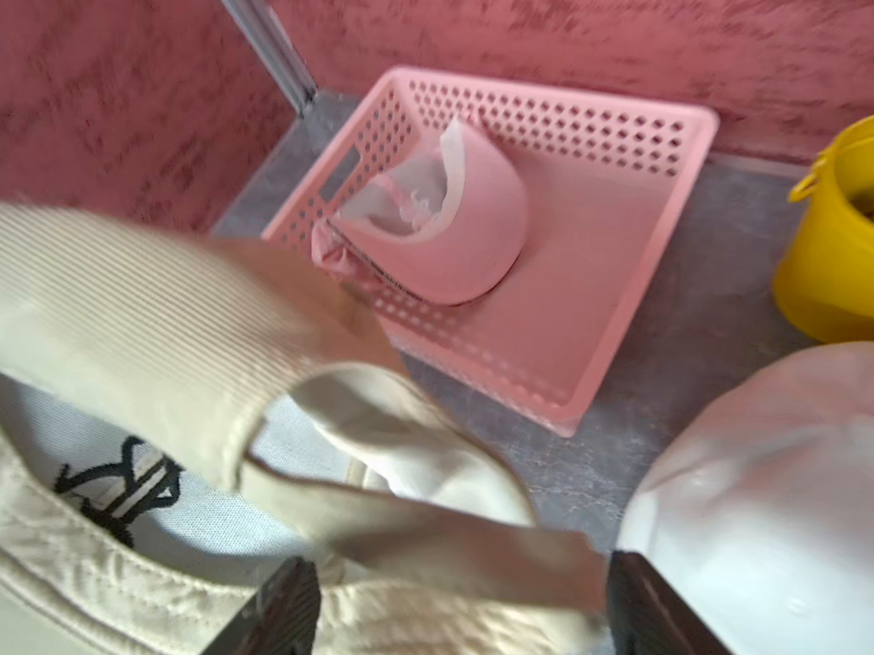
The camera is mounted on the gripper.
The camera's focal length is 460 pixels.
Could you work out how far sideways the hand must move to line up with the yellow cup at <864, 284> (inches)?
right: 9
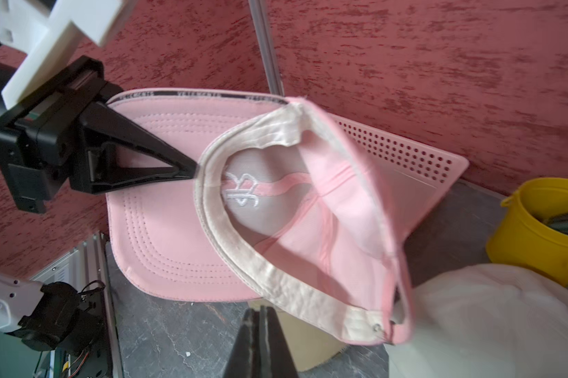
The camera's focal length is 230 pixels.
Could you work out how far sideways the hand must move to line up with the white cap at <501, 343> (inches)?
right: 9
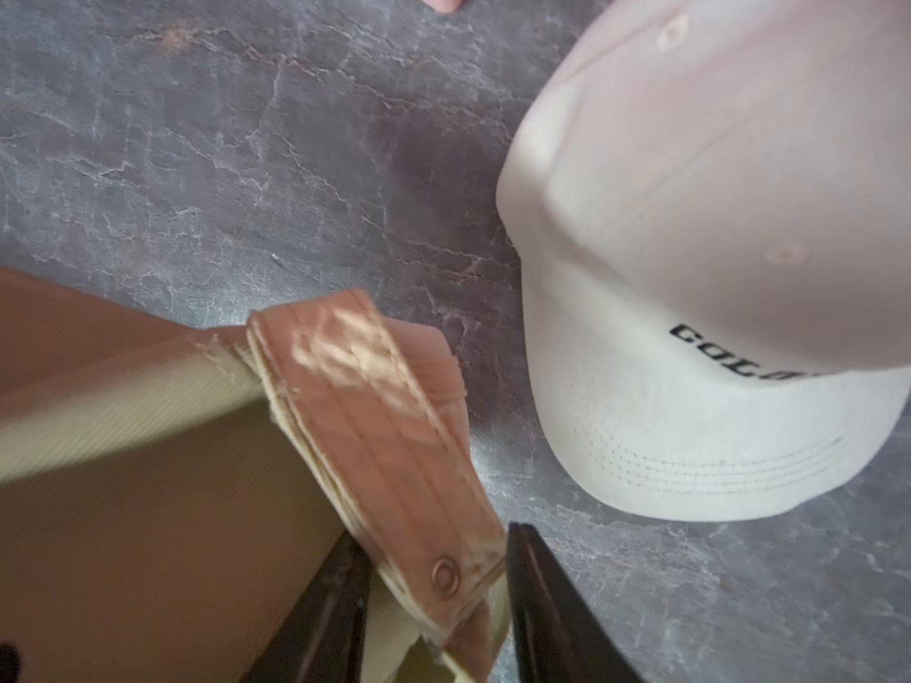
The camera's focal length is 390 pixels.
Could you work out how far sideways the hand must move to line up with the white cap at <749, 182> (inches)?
right: 3
